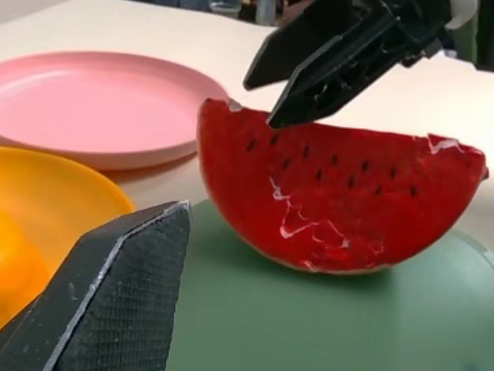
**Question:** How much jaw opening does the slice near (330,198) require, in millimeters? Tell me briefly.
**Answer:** A grasp on the slice near (330,198) requires a jaw opening of about 77 millimeters.

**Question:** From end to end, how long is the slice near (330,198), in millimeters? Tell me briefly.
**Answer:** In real life, the slice near (330,198) is about 134 millimeters long.

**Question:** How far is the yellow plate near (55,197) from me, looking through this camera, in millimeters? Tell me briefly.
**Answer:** The z-distance from the camera to the yellow plate near (55,197) is 303 millimeters.

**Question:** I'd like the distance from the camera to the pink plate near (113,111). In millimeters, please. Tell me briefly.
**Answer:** The pink plate near (113,111) sits 422 millimeters from the camera.

